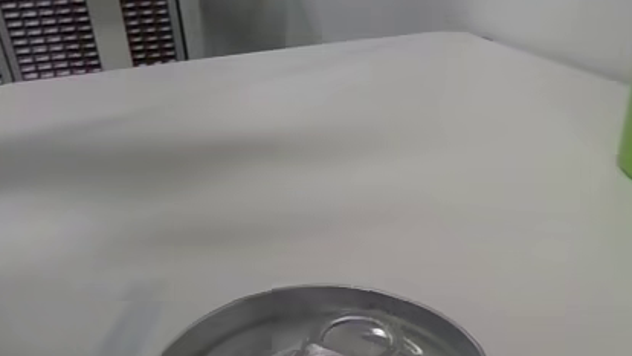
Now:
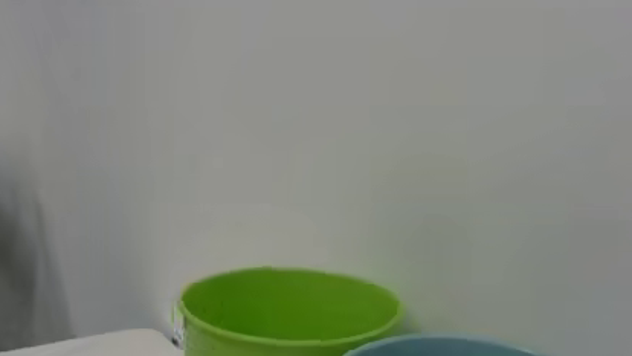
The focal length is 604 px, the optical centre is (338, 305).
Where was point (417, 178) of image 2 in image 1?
out of view
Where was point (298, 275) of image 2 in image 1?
out of view
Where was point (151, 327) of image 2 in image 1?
[453, 30]
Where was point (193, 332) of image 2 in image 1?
out of view
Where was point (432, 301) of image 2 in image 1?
out of view
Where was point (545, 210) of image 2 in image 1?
out of view
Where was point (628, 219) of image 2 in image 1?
out of view
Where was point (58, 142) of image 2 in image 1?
out of view
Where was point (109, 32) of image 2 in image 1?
out of view
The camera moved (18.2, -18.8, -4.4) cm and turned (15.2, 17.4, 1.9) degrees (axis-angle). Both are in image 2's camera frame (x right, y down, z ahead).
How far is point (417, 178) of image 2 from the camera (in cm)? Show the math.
Same point in image 1: out of view, so can't triangulate
Depth ≈ 46.0 cm
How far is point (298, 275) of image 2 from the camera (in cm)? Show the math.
Same point in image 1: out of view, so can't triangulate
Depth ≈ 51.6 cm
